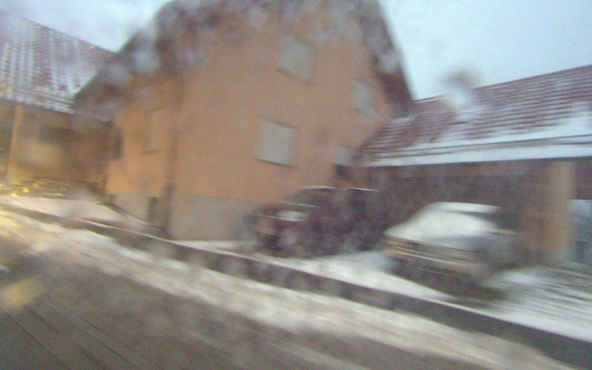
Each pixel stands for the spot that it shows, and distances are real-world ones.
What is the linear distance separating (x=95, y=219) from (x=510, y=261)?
10374mm

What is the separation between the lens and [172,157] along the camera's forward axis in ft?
24.0

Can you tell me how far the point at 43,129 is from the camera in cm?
1197

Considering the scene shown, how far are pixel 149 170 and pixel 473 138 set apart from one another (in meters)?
9.75

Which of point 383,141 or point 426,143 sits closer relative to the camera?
point 426,143

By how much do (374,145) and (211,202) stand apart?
724cm

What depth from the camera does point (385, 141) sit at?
39.7ft

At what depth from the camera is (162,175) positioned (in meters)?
8.00

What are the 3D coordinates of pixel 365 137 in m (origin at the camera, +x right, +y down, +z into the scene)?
(2.81, -2.20, 12.49)

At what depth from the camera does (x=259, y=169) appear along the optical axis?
8.60 m

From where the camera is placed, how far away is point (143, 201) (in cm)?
880

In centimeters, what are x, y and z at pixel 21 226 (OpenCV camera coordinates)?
(-537, 62, 592)

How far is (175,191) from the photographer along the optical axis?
24.1 feet

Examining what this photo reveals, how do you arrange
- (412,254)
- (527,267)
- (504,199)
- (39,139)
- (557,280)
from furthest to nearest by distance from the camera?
(39,139) > (504,199) > (527,267) > (557,280) > (412,254)

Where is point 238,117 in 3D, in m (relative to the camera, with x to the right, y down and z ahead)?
(-1.56, -1.94, 8.07)

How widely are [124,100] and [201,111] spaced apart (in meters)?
5.54

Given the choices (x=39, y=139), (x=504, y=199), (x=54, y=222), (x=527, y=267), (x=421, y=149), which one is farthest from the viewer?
(x=39, y=139)

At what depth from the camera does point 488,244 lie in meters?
5.58

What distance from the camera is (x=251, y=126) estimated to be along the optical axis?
8.40 meters

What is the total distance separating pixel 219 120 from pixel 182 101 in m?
0.99

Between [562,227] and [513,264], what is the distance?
4.10 metres

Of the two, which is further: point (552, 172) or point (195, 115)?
point (552, 172)
